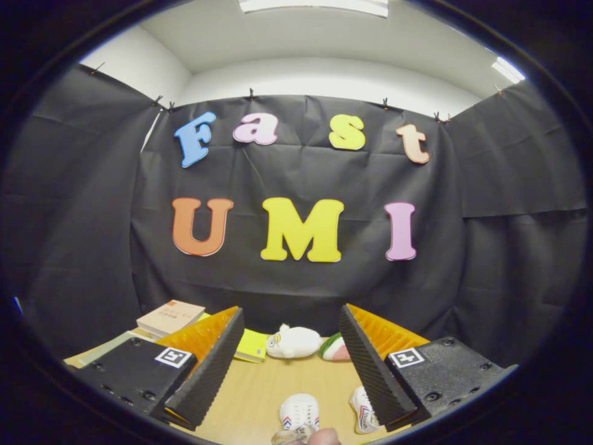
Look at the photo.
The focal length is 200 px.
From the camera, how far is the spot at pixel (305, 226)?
around 84.8 cm
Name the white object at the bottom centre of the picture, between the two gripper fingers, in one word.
Shoe
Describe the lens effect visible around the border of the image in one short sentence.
The wide-angle fisheye view is curved, with dark, rounded edges.
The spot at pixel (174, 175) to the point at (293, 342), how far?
around 105.1 cm
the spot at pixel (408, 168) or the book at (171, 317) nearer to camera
the book at (171, 317)
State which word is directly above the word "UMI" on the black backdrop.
The word "Fast" is above "UMI".
